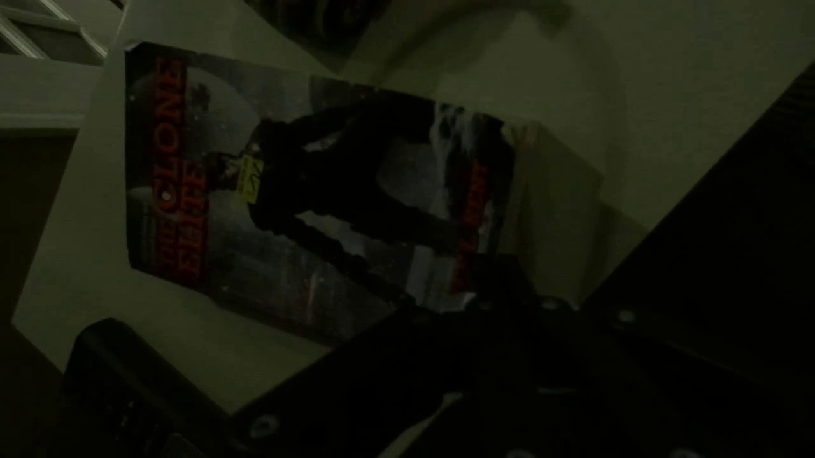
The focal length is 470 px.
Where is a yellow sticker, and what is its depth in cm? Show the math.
Position in the image: (253, 164)
Opposite edges: (245, 200), (254, 157)
Span in pixels = √((254 − 245)² + (200 − 157)²) = 44 px
Physical span ≈ 1.8 cm
Distance = focal length × physical span / span in pixels = 470 × 1.8 / 44 = 19.2 cm
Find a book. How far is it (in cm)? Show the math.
Position in the image: (318, 186)
Opposite edges: (278, 326), (326, 78)
Span in pixels = √((326 − 278)² + (326 − 78)²) = 253 px
Physical span ≈ 10.4 cm
Distance = focal length × physical span / span in pixels = 470 × 10.4 / 253 = 19.3 cm
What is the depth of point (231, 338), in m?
0.25
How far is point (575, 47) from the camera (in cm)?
17.4
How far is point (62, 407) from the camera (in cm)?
27.7
